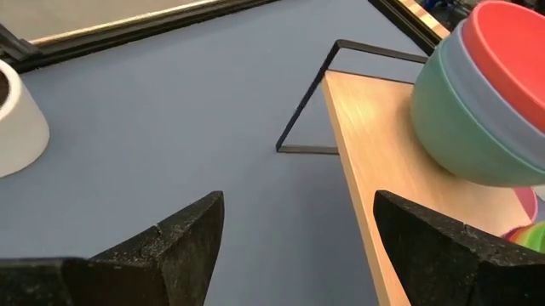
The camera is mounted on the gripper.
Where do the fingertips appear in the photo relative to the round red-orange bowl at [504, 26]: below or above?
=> Below
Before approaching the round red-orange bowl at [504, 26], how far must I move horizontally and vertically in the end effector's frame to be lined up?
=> Right: 7.1 inches / up: 3.1 inches
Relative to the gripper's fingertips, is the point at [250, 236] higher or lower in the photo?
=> Lower
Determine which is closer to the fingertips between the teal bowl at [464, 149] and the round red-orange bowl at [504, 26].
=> The teal bowl
